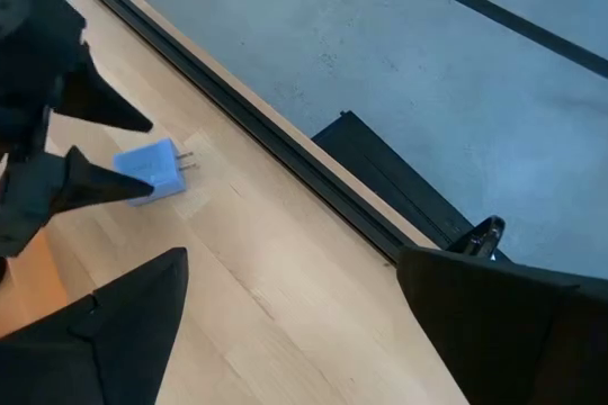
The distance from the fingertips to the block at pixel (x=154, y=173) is 9.5in.
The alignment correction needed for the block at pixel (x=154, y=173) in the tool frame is 4.1in left and 1.4in down.
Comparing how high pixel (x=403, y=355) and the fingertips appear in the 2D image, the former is lower.
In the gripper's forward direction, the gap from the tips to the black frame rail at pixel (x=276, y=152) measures 9.1in.
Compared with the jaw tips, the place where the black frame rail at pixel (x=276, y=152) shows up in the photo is higher.
